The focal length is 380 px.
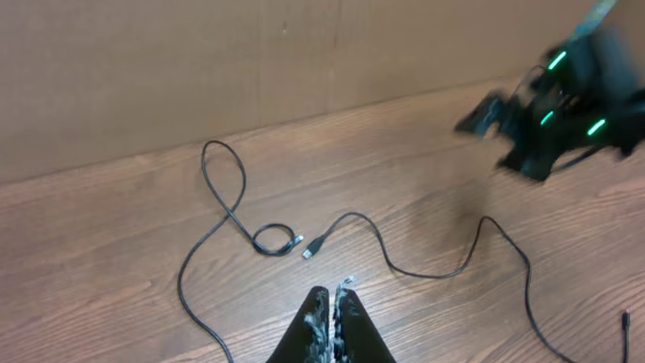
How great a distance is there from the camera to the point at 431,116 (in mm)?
860

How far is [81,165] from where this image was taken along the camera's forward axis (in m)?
0.70

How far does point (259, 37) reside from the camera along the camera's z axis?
61.7 cm

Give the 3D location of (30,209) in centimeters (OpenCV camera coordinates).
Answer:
(-49.0, 4.6, 64.4)

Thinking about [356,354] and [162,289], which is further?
[162,289]

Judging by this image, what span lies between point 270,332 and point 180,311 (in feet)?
0.46

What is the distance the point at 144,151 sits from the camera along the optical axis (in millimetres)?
726

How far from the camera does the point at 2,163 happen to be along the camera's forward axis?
0.64 m

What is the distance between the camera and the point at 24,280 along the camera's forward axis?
0.58m

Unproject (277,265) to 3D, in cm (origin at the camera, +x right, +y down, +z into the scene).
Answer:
(-7.5, 14.0, 63.0)

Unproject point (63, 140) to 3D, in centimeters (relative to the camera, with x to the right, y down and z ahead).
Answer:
(-43.4, -7.0, 64.0)

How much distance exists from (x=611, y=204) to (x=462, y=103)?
386 millimetres

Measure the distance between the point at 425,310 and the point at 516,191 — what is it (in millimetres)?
339

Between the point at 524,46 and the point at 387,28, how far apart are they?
1.398 feet

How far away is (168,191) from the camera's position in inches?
27.10

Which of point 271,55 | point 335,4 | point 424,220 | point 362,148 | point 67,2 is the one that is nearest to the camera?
point 67,2

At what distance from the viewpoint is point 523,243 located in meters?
0.69

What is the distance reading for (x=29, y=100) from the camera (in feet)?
1.85

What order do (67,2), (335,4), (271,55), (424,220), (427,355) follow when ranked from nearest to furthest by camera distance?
1. (67,2)
2. (427,355)
3. (335,4)
4. (271,55)
5. (424,220)

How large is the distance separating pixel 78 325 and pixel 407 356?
1.586 ft

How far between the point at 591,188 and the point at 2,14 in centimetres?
104.9

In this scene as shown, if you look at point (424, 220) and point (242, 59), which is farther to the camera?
point (424, 220)
